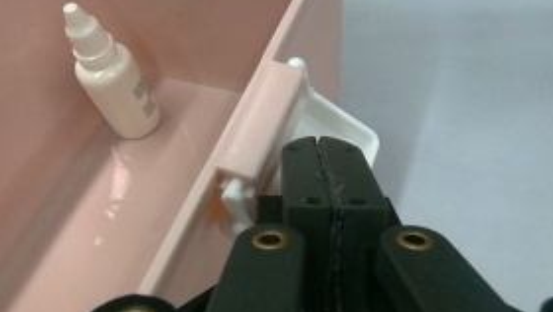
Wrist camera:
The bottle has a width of 1 inch.
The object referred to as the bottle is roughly 3 inches long.
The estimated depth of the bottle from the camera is 8 inches.
